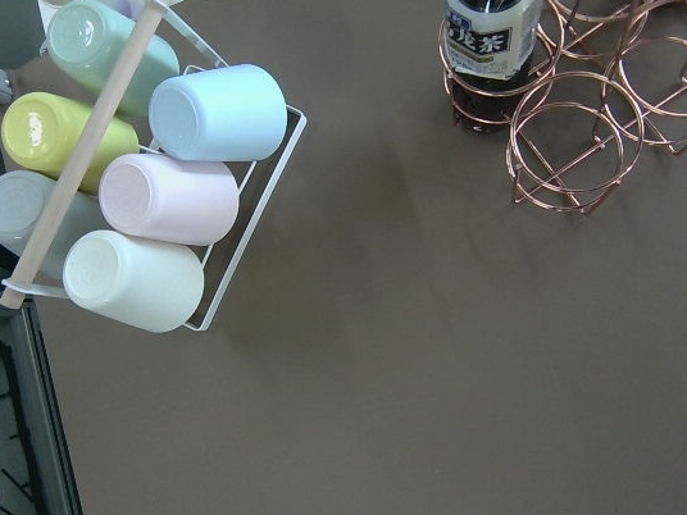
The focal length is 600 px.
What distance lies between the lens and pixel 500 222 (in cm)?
52.3

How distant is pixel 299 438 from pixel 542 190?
31.1 cm

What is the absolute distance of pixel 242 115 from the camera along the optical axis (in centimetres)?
44.1

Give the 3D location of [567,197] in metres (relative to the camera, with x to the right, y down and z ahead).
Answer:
(0.194, -0.052, 0.513)

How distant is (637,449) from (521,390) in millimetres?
103

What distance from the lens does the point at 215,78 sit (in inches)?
17.05

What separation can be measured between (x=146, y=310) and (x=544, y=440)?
0.34 metres

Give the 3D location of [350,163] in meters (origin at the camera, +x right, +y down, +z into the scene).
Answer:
(0.007, -0.088, 0.560)

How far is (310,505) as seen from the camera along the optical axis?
532 mm

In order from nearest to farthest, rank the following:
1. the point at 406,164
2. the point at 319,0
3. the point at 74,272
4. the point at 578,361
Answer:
the point at 74,272 → the point at 578,361 → the point at 406,164 → the point at 319,0

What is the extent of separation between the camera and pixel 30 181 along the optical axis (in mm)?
443

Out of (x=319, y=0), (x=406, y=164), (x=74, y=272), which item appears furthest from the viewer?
(x=319, y=0)

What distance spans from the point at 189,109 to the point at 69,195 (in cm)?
10.2

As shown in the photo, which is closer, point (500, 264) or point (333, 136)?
point (500, 264)

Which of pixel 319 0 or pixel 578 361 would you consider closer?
pixel 578 361

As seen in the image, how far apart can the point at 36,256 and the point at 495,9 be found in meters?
0.34

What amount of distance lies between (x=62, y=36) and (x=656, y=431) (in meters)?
0.55

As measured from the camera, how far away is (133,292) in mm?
425

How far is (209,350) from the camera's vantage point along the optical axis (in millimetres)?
570

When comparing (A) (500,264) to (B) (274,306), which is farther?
(B) (274,306)

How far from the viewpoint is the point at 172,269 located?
0.46 m

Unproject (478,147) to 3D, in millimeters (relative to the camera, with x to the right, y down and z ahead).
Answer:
(122, -99, 535)

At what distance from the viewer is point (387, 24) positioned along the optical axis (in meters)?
0.57
